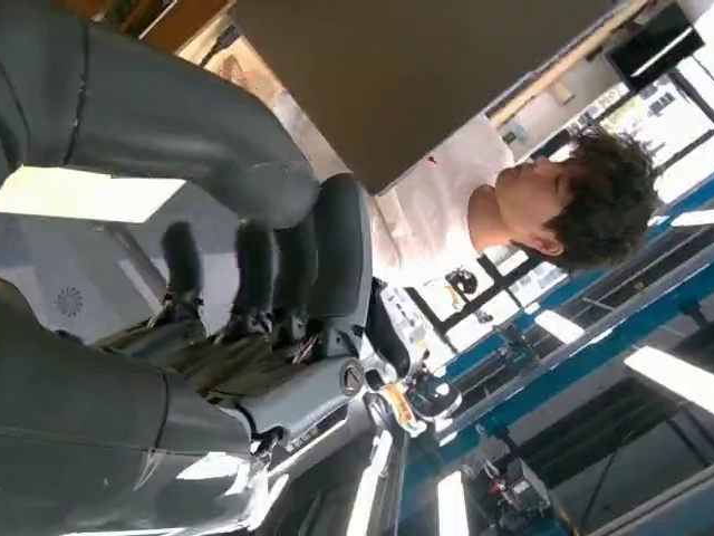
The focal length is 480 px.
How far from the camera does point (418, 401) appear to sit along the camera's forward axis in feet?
7.303

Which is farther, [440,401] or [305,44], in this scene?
[440,401]

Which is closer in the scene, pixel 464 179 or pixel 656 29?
pixel 464 179

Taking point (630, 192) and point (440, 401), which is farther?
point (440, 401)

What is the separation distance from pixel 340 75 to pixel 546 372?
4.676 m

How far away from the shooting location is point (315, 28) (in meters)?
0.389

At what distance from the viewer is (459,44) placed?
34.4 cm

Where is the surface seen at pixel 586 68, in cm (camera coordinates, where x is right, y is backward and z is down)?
(137.0, -301.0, -119.8)

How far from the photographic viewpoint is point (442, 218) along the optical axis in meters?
0.990

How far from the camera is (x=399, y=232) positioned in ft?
3.155

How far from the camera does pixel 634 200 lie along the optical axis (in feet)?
2.849

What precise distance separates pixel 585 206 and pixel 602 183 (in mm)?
46

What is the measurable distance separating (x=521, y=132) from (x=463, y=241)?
2334 mm

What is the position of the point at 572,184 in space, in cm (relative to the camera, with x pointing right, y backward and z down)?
(38.5, -89.8, -14.9)

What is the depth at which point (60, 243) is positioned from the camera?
144.0 centimetres

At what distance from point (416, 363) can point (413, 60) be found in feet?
6.392

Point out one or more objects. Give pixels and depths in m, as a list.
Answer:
- person [514, 212]: 0.965 m

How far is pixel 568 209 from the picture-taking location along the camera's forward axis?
903 mm
